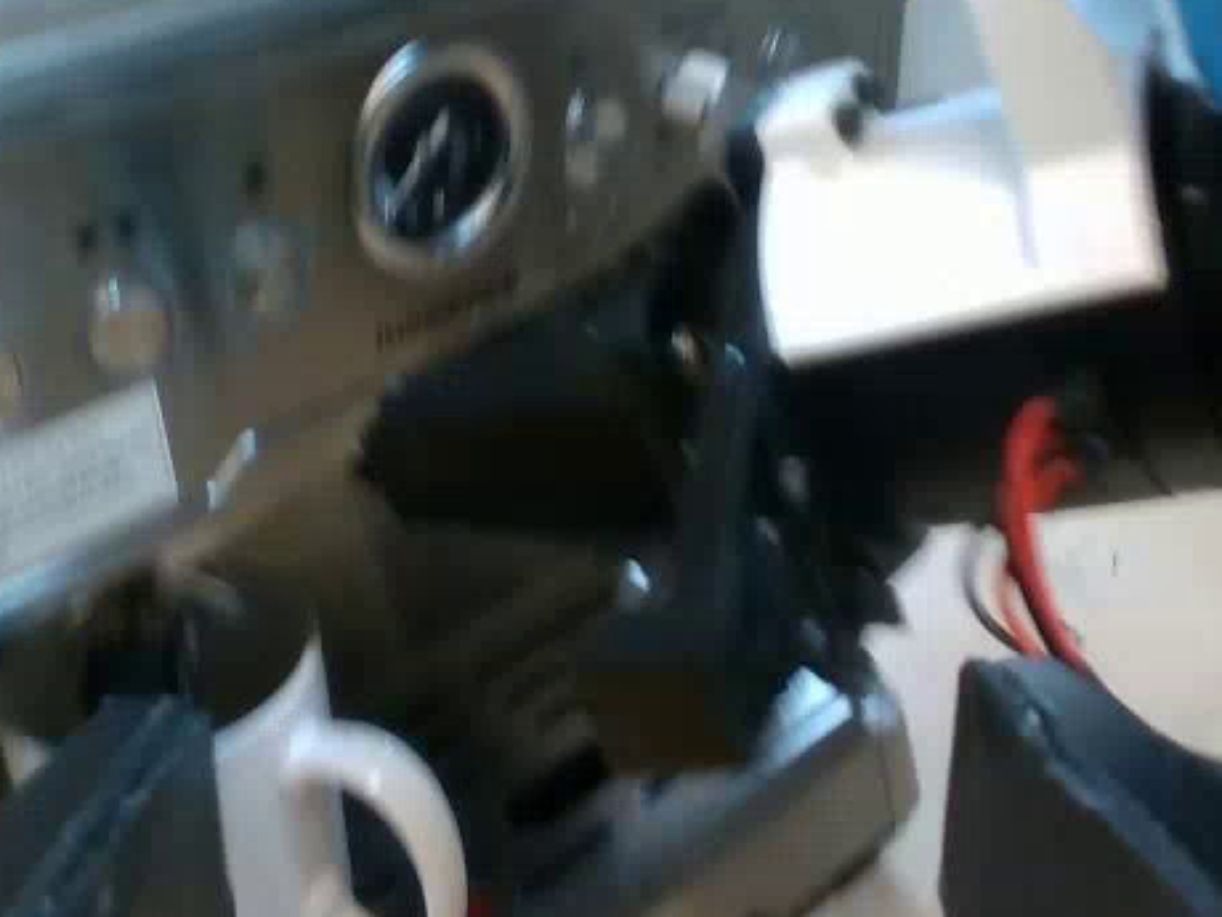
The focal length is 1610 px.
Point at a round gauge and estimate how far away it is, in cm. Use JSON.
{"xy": [444, 123], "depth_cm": 32.0}
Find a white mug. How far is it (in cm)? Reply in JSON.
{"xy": [285, 761], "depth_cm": 38.8}
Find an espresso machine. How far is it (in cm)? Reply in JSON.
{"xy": [261, 224], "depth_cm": 29.8}
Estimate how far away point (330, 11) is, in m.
0.29
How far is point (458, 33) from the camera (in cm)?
31.3
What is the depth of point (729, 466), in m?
0.21
